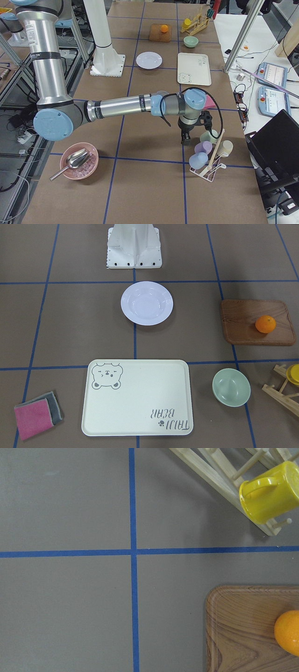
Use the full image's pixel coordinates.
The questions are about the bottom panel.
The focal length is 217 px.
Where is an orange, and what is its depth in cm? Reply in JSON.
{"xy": [289, 632], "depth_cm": 33.1}
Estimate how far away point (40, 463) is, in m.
0.382
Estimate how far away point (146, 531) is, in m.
0.386
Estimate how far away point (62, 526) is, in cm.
37.7
